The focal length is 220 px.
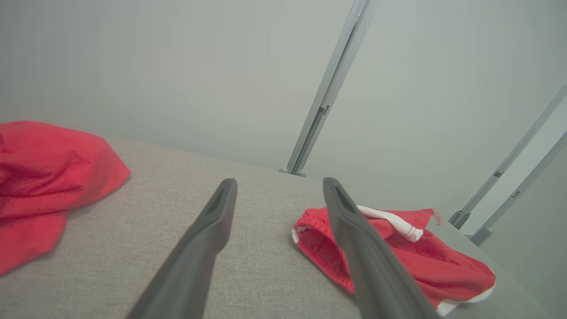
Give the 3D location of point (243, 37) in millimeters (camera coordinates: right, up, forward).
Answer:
(-103, 337, 562)

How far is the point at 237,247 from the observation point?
252mm

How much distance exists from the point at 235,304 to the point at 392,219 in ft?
0.82

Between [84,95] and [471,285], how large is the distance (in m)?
0.88

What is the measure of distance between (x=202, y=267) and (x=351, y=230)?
49 mm

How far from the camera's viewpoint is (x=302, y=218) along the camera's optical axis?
0.28 metres

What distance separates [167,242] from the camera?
22.6 cm

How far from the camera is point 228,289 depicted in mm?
207

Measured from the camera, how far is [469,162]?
95.9 cm

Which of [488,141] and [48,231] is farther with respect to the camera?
[488,141]

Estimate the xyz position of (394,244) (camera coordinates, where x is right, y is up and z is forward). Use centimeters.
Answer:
(16.7, -11.8, 32.5)

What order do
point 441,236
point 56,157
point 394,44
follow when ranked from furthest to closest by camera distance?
point 394,44, point 441,236, point 56,157

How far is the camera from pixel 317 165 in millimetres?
834

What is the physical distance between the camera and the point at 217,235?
2.95 inches

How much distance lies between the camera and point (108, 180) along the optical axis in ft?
0.82

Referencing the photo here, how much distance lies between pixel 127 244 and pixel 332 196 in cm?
21.9

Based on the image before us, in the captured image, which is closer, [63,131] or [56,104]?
[63,131]

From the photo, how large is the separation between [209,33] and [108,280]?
1.862 feet

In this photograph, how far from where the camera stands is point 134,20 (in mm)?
493

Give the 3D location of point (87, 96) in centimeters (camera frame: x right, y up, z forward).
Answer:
(-51.3, 18.3, 54.8)

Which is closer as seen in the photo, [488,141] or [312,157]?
[312,157]

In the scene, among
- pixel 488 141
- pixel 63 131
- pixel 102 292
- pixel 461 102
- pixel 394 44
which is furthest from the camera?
pixel 488 141

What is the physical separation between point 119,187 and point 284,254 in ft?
0.73
